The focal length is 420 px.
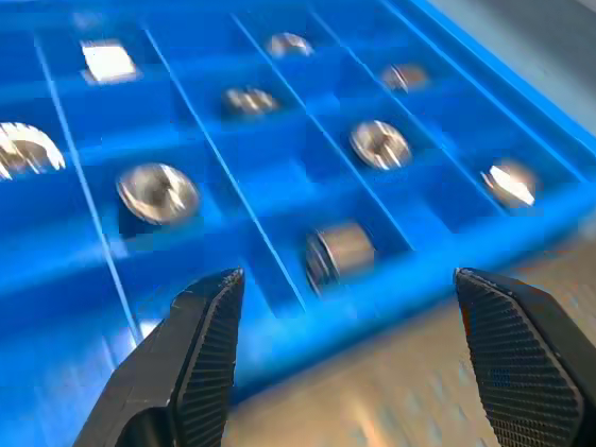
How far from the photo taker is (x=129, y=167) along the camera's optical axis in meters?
0.206

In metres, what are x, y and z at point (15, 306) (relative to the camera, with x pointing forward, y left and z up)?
(0.156, 0.106, -0.031)

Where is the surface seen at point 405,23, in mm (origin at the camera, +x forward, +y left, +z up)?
(308, -79, 147)

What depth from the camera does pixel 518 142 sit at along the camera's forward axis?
0.250 m

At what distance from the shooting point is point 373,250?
0.207m

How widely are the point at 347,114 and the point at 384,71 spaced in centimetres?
6.9

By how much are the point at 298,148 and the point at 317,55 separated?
71 millimetres

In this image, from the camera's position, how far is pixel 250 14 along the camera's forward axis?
297 mm

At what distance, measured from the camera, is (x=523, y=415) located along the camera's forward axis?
0.240ft

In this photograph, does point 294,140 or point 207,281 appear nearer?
point 207,281

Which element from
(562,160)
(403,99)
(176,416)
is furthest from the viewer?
(403,99)

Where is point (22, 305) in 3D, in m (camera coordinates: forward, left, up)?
(0.157, 0.105, -0.031)

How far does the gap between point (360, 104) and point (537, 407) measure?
0.215m

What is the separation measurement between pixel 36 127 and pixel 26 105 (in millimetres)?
13

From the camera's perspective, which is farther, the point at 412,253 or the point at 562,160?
the point at 562,160

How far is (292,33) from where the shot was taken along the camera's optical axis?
0.322 m

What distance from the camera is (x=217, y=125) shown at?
26.9cm

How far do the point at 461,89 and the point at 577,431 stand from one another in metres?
0.256

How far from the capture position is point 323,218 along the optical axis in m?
0.219

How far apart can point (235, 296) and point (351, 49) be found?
0.241 m

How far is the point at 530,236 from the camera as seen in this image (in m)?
0.191

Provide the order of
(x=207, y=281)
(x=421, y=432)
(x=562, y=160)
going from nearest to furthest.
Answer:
(x=207, y=281), (x=421, y=432), (x=562, y=160)

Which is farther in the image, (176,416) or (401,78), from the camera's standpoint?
(401,78)
